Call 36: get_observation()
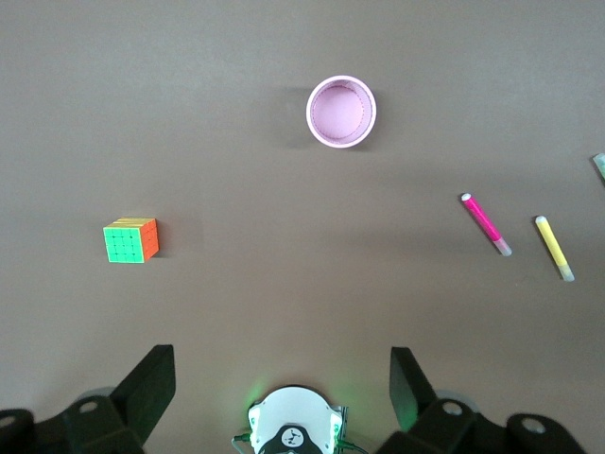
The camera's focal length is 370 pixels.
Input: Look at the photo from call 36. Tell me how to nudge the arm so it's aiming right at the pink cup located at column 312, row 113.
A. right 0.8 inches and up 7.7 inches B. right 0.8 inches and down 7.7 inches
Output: A
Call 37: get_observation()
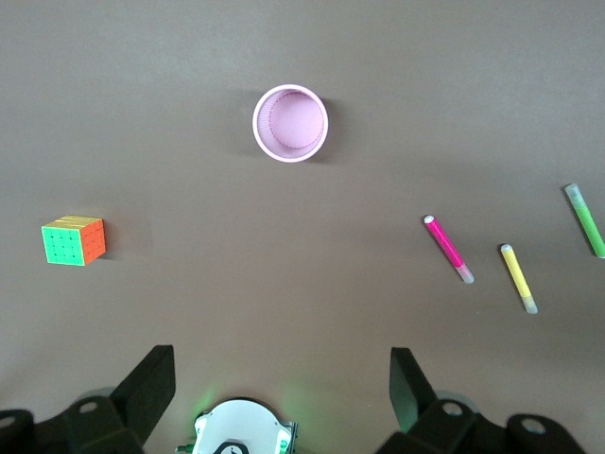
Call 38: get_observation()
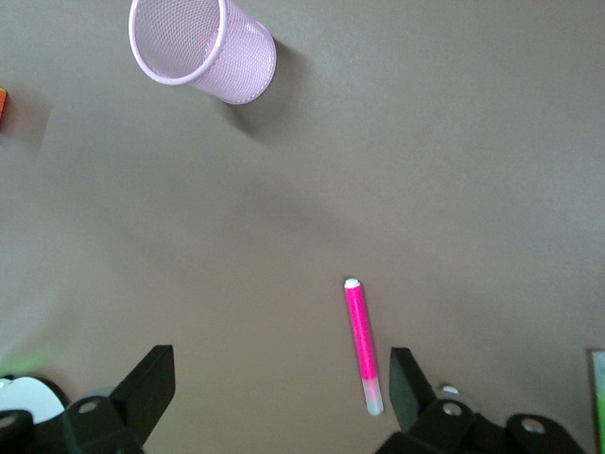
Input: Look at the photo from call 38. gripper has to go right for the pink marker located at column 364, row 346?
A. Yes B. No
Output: A
